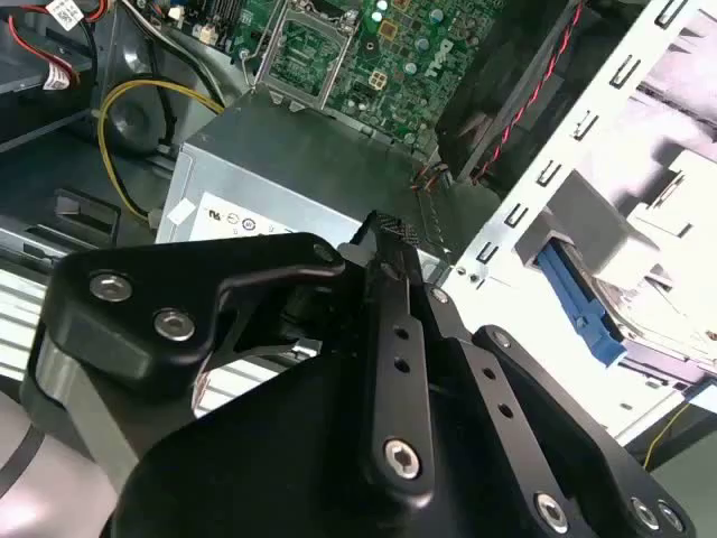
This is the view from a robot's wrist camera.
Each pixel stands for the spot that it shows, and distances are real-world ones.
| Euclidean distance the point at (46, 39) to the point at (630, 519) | 34.8 centimetres |
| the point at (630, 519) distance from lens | 7.4 centimetres |
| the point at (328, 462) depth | 6.7 centimetres |
